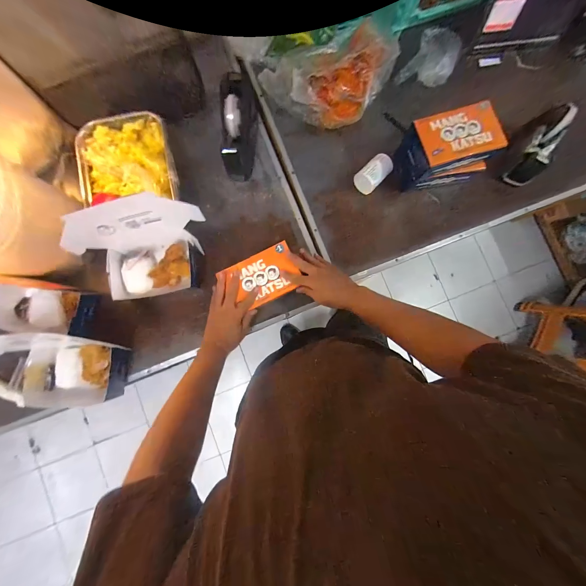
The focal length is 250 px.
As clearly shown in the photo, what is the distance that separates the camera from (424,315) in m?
0.43

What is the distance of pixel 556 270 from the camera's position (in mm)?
1428

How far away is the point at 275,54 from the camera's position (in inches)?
21.70

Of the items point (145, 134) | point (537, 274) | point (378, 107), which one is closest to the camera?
point (145, 134)

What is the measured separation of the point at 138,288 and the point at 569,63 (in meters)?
1.27

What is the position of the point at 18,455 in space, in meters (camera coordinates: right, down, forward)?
(-1.459, 0.866, 1.339)

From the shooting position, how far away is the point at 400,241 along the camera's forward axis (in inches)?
26.76

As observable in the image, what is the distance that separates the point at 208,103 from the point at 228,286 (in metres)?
0.50

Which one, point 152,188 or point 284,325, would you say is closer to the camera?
point 152,188

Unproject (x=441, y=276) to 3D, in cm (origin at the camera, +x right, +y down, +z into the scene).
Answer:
(83.4, -9.5, 141.4)

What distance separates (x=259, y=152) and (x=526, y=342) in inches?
60.20

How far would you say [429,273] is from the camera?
57.06 inches

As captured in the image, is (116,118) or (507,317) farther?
(507,317)

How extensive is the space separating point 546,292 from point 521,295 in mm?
104

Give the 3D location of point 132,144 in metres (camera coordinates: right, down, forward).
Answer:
(-0.372, -0.345, 0.586)

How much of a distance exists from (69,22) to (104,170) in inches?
15.21

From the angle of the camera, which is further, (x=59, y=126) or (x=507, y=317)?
(x=507, y=317)

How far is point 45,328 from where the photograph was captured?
59.6 centimetres

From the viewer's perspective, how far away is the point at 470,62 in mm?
704

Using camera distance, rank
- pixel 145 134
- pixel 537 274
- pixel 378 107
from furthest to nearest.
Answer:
pixel 537 274 → pixel 378 107 → pixel 145 134

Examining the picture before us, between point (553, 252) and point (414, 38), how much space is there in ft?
4.78

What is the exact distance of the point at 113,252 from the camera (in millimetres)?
580

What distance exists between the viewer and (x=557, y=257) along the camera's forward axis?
54.72 inches
